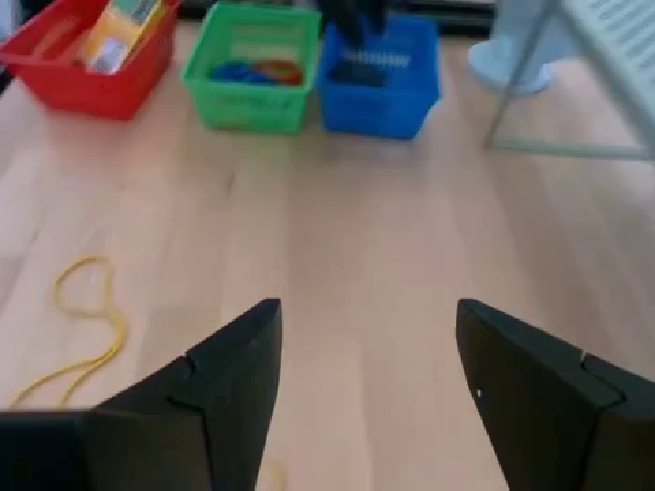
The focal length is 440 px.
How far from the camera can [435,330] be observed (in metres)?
0.311

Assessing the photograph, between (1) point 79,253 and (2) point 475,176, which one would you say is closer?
(1) point 79,253

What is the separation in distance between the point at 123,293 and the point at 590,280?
1.163ft

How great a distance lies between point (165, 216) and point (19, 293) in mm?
111

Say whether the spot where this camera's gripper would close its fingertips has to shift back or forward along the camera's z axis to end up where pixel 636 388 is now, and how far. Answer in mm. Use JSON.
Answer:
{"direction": "back", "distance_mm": 46}

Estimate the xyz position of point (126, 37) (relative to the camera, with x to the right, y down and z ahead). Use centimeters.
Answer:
(-19.8, -20.5, 43.5)

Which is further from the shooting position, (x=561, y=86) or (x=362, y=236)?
(x=561, y=86)

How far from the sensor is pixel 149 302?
307 mm

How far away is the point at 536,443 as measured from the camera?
2.87 inches

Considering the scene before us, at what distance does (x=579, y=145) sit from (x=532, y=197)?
111 millimetres

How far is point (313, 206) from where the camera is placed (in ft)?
1.227

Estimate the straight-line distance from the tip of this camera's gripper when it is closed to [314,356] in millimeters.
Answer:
192

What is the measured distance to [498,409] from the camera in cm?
8.6

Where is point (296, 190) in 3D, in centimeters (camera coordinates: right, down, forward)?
(-2.6, -4.8, 38.5)

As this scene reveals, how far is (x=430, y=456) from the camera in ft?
0.849

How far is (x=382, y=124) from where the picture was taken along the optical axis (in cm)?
42.6

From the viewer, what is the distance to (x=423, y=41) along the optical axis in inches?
19.02

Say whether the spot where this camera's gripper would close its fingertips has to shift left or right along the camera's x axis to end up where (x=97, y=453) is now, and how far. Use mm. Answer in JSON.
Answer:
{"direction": "left", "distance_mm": 31}

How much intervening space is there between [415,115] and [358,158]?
0.067 meters

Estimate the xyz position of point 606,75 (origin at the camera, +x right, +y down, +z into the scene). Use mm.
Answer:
(166, -101, 259)

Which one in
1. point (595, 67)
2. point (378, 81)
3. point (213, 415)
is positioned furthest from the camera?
point (378, 81)

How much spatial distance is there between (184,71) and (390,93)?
0.592ft

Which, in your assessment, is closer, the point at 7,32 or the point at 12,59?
the point at 12,59

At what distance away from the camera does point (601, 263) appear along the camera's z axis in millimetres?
361

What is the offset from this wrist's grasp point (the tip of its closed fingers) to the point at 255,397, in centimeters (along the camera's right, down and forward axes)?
(-2.5, 1.0, -2.7)

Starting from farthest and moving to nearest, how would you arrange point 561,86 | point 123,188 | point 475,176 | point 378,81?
1. point 561,86
2. point 378,81
3. point 475,176
4. point 123,188

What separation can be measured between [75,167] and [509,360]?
40.1 centimetres
